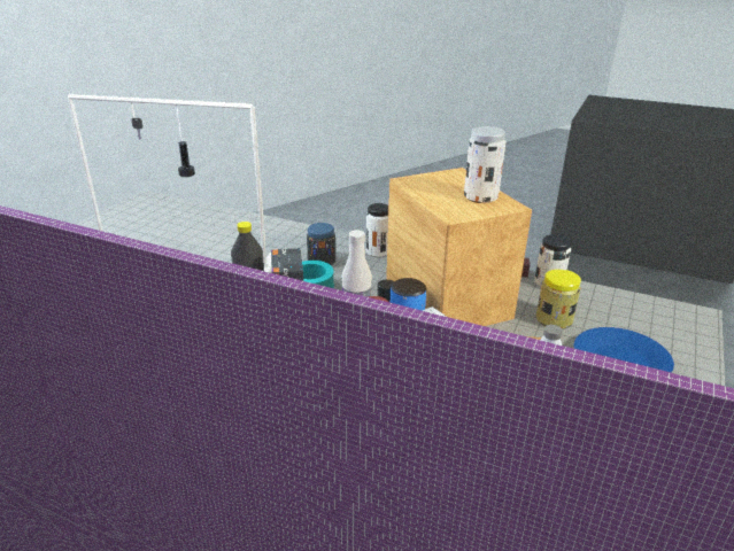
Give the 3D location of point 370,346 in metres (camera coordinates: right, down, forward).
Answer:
(0.004, 0.080, 0.702)

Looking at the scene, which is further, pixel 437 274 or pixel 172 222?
pixel 172 222

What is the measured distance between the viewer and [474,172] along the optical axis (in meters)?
1.248

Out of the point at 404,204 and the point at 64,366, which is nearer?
the point at 64,366

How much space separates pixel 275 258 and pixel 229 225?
0.580 meters

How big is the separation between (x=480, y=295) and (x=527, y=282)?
26.5cm

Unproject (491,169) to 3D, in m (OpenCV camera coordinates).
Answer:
(0.244, -0.209, 1.237)

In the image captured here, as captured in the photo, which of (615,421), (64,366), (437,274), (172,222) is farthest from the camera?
(172,222)

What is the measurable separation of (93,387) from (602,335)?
99.0cm

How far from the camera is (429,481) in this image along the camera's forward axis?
761mm

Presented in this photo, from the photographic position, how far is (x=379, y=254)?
5.297 ft

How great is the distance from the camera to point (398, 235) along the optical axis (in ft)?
4.610

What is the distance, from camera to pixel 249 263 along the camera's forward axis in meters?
1.314

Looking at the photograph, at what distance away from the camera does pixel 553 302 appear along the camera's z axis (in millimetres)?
1312

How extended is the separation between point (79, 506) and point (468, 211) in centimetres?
99.1

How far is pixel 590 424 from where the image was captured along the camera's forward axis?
625 mm

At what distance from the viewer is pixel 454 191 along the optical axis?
4.382ft

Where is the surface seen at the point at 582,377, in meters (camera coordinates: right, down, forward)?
(0.210, 0.099, 0.605)

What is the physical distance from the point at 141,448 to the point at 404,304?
22.31 inches

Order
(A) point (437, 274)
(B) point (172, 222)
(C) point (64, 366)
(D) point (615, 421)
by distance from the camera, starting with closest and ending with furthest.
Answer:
(D) point (615, 421)
(C) point (64, 366)
(A) point (437, 274)
(B) point (172, 222)

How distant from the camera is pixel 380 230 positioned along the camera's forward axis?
5.186ft

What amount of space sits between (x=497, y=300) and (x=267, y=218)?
2.613 ft
